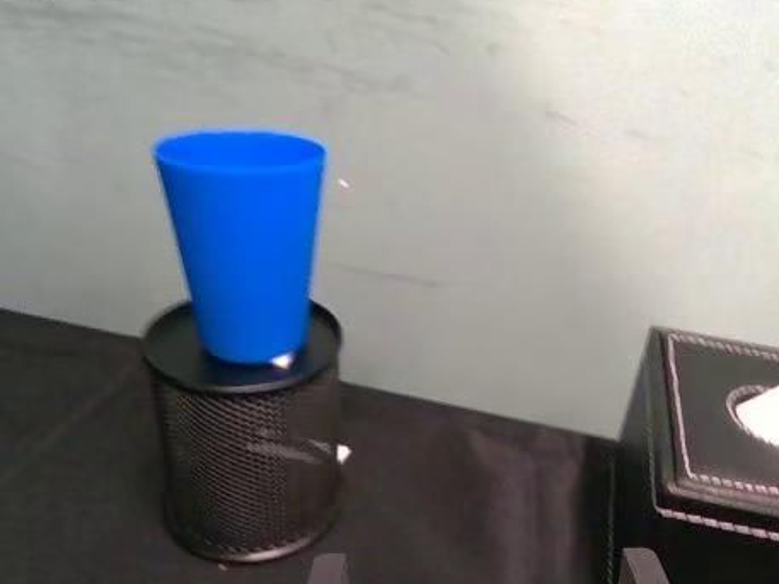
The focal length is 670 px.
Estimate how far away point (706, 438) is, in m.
0.26
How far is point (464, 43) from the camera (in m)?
0.56
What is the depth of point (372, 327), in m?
0.73
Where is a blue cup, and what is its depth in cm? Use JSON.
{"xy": [241, 189], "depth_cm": 22.7}
